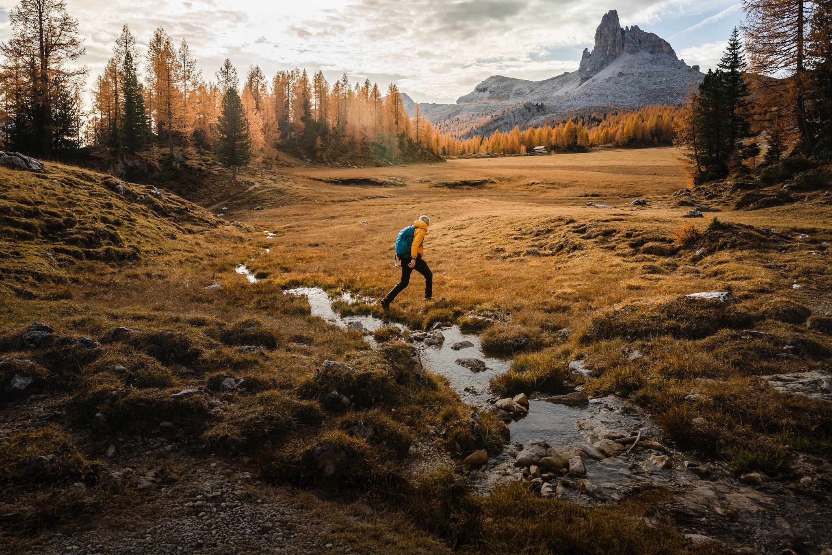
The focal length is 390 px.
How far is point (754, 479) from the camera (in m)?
5.629
